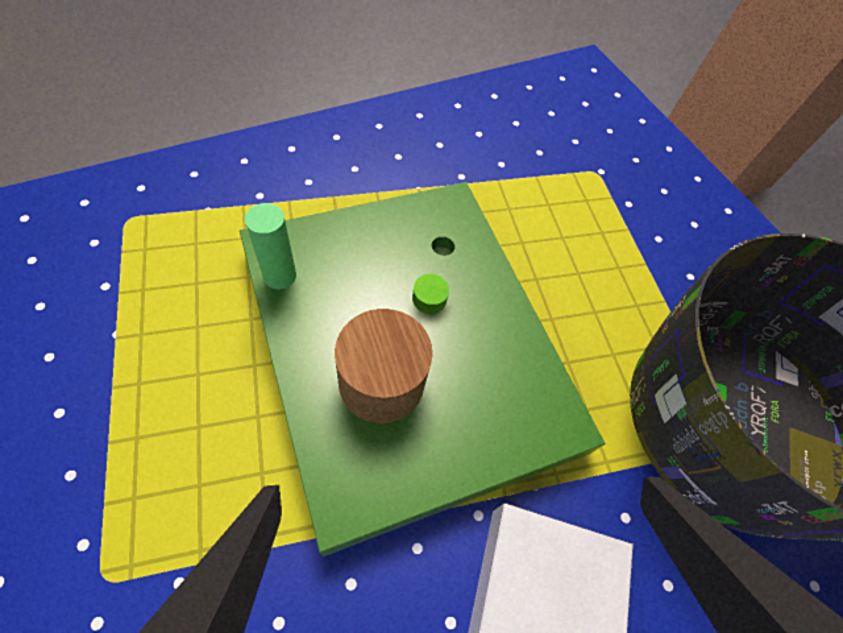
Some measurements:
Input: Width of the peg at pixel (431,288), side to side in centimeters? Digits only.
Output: 2.1
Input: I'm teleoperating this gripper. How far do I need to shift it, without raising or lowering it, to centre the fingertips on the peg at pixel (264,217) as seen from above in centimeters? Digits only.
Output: 16.7
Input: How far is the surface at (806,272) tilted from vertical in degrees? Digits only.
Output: 4
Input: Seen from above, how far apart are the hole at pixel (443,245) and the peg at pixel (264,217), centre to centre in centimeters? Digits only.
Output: 10.2
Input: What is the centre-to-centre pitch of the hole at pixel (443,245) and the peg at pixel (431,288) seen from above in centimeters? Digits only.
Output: 4.0
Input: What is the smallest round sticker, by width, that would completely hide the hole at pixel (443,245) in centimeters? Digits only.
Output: 1.5
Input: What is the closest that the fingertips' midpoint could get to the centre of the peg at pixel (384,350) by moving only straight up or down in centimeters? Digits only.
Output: 8.5
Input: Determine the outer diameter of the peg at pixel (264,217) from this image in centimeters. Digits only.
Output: 1.9
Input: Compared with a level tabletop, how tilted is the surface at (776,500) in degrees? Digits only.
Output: 87
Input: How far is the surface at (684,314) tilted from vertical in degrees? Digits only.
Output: 3
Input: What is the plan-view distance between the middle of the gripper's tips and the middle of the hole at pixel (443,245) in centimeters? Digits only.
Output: 17.8
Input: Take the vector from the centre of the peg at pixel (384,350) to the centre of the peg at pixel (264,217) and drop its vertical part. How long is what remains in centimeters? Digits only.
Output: 8.9
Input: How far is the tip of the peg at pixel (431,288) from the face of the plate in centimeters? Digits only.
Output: 1.1
